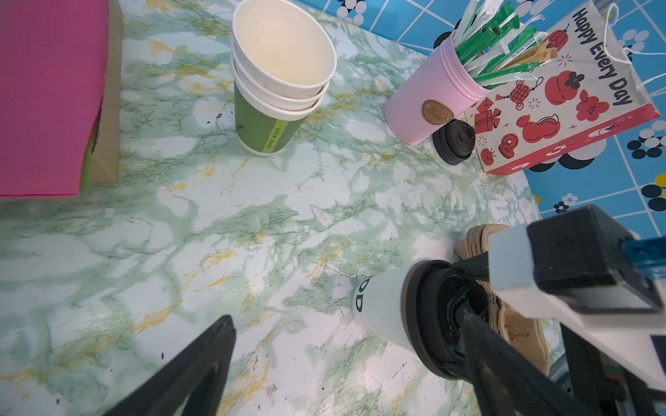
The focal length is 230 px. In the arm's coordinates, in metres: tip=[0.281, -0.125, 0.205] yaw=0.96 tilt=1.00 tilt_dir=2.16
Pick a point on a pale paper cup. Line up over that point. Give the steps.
Pale paper cup: pixel (382, 305)
Spot straight below the gripper: (254, 316)
Offset right in the picture ≈ 0.109 m
Offset up in the picture ≈ 0.009 m
Picture right, in the arm's axes = (cos(yaw), sin(yaw)) = (cos(0.96), sin(0.96)) = (0.574, 0.819)
Picture up, in the arm's axes = (-sin(yaw), cos(yaw)) = (-0.819, 0.574)
Move = offset right · picture right + offset up · picture up = 0.109 · (0.574, 0.819) + 0.009 · (-0.819, 0.574) = (0.055, 0.094) m
Target = tip + move = (0.281, -0.125) + (0.055, 0.094) = (0.336, -0.031) m
Distance to move = √(0.055² + 0.094²) = 0.109 m
Lined up already (within 0.02 m)? 0.109 ≥ 0.02, so no
